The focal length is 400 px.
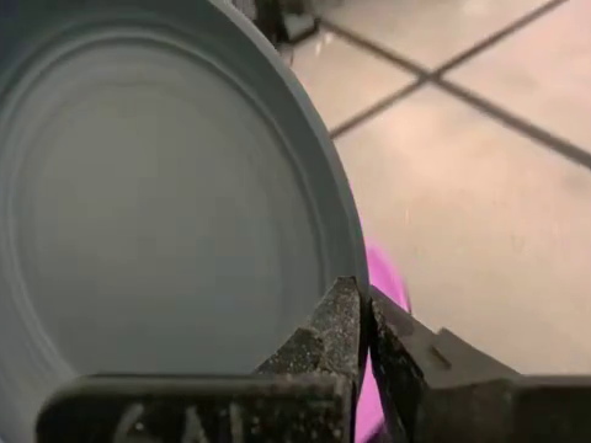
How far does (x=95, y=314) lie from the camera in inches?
6.47

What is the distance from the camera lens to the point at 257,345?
140mm

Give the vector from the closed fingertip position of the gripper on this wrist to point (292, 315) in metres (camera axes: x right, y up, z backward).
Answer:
(-0.017, -0.012, -0.025)

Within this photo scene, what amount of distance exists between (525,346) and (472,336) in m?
0.05

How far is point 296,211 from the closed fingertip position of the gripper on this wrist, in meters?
0.03

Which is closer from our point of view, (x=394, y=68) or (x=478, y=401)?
(x=478, y=401)

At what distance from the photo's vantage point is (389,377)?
0.07 m

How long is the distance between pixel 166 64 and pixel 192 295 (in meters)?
0.08

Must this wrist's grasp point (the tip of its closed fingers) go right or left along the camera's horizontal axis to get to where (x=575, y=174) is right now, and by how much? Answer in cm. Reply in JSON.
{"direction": "right", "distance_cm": 33.6}

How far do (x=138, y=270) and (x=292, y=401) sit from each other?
0.13 m

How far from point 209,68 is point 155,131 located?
31 mm

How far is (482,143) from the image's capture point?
0.56 meters

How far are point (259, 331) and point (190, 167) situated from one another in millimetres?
61

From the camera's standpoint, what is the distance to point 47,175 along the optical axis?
161mm

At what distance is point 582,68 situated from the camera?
58.7 centimetres

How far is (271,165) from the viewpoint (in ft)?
0.42

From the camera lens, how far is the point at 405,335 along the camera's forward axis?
71mm

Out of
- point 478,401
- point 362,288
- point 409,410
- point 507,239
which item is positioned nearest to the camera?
point 478,401

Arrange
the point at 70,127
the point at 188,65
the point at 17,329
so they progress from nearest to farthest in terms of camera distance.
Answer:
the point at 188,65 < the point at 70,127 < the point at 17,329

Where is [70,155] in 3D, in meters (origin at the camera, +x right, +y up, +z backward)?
(-0.085, 0.025, -0.156)

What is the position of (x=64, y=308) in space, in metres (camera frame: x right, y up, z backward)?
(-0.096, -0.036, -0.170)

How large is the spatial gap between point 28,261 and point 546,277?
17.85 inches

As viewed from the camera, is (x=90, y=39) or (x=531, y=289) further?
(x=531, y=289)

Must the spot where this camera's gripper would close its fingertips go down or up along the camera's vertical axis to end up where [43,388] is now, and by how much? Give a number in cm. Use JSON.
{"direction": "down", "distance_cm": 5.2}

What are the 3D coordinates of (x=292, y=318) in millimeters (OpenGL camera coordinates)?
(-1, -32, -133)

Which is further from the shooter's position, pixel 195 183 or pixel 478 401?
pixel 195 183

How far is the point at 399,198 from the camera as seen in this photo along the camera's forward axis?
540 millimetres
